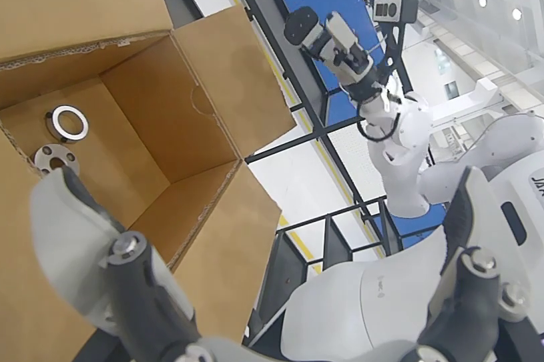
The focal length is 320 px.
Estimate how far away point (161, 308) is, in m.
0.074
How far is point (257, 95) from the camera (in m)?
0.541
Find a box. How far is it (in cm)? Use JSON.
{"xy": [49, 13], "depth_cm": 26.8}
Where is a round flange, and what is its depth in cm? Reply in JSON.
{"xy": [51, 118], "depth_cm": 39.1}
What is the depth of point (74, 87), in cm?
45.8
